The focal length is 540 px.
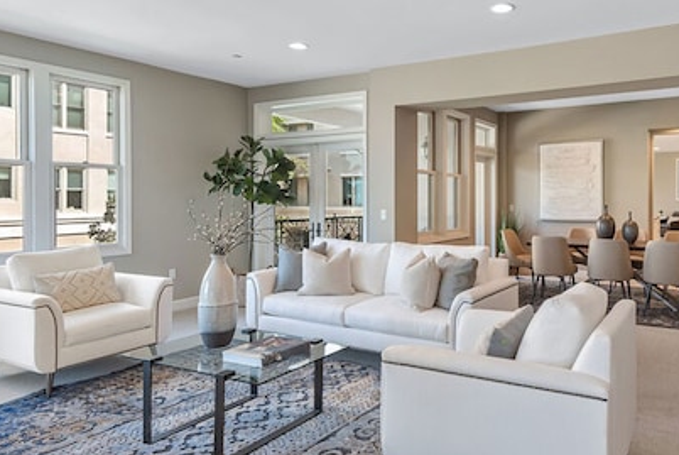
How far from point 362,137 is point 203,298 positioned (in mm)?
3486

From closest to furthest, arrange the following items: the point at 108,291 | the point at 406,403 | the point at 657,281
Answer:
the point at 406,403 → the point at 108,291 → the point at 657,281

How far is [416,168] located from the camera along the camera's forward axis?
250 inches

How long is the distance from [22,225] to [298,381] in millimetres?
3071

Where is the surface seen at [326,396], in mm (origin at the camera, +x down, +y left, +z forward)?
(1082, 61, 3661)

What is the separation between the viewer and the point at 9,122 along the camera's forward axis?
17.2ft

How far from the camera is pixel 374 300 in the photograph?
14.4 ft

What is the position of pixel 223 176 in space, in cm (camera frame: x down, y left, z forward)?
(-62, 133, 664)

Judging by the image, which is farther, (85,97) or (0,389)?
(85,97)

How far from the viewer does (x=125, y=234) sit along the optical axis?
6.02 metres

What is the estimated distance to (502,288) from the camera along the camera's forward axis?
404 centimetres

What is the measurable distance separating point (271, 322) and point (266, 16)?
2.51 meters

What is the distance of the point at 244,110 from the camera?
7278 millimetres

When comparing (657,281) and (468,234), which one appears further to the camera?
(468,234)

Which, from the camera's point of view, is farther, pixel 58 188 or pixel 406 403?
pixel 58 188

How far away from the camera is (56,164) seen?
5.52m

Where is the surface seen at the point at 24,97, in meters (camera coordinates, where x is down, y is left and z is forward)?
(-1.20, 2.82, 5.28)

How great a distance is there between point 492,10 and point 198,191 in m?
4.13

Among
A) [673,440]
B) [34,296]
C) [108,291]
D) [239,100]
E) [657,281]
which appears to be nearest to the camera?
[673,440]

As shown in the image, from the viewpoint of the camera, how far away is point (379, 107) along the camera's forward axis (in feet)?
19.7

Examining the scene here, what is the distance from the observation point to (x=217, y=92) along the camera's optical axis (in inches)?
271

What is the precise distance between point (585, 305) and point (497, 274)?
2.24 metres

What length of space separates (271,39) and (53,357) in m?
3.04
